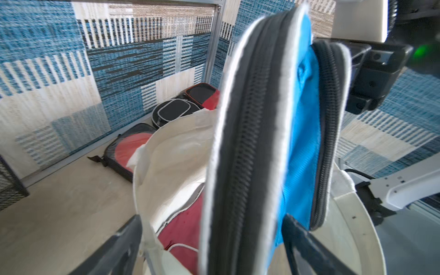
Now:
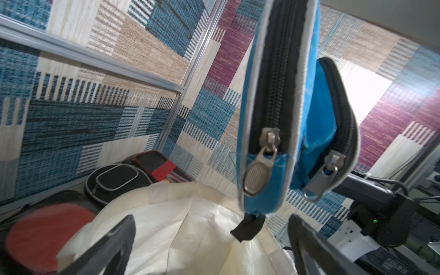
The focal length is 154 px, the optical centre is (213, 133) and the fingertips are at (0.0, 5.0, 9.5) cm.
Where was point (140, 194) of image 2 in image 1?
[186, 121]
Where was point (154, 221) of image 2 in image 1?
[203, 143]
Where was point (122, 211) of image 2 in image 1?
[174, 135]
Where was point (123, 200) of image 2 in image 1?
[172, 127]
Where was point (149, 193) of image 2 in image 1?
[195, 119]
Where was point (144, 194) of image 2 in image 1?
[190, 120]
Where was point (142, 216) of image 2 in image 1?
[191, 140]
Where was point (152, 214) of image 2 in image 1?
[199, 138]
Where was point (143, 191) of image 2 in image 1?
[188, 118]
